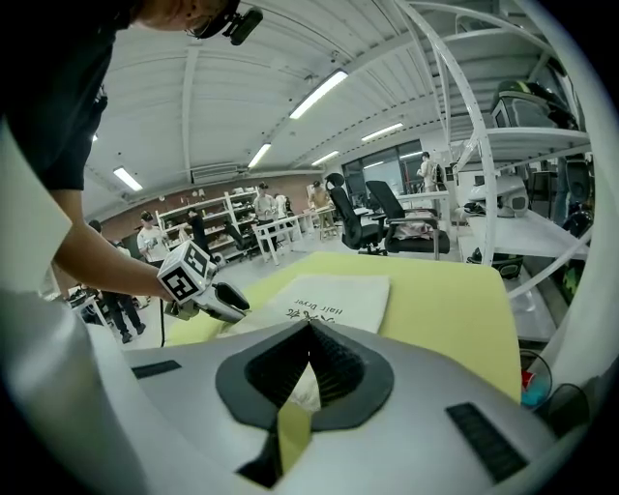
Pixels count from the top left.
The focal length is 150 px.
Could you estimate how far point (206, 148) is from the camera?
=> 2.44 m
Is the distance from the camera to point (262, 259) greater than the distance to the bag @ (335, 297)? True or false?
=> true
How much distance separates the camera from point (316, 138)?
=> 3.70 m
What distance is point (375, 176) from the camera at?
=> 4.73 m
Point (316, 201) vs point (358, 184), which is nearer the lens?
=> point (316, 201)
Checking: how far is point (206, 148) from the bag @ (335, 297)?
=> 3.95 m
